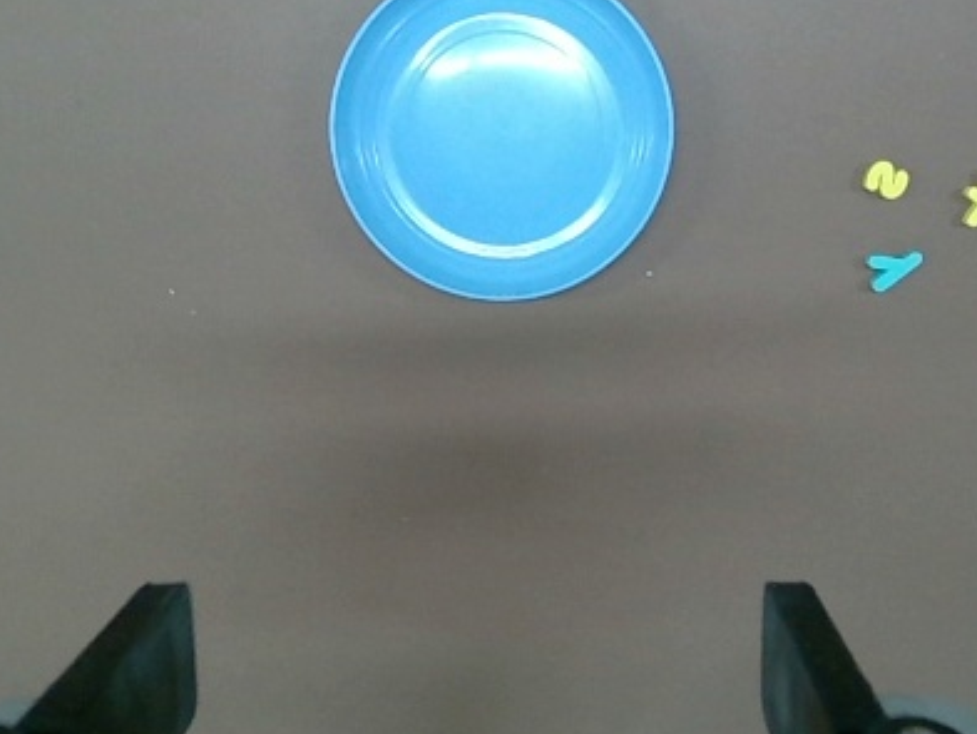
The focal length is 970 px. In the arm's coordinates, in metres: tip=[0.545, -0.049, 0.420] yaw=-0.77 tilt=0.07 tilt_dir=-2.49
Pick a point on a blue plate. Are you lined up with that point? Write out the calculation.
Blue plate: pixel (503, 103)
Where the gripper would land: (533, 232)
Offset right in the image ≈ -0.016 m
Offset up in the image ≈ 0.077 m
Image right, in the arm's axes = (cos(yaw), sin(yaw)) = (cos(-0.77), sin(-0.77)) = (0.718, -0.696)
Image up, in the arm's axes = (-sin(yaw), cos(yaw)) = (0.696, 0.718)
Move = offset right × image right + offset up × image up = -0.016 × (0.718, -0.696) + 0.077 × (0.696, 0.718) = (0.042, 0.066) m
New position = tip + move = (0.545, -0.049) + (0.042, 0.066) = (0.587, 0.017) m
Length of the move = √(0.042² + 0.066²) = 0.078 m
Lined up (within 0.02 m)? 0.078 ≥ 0.02, so no
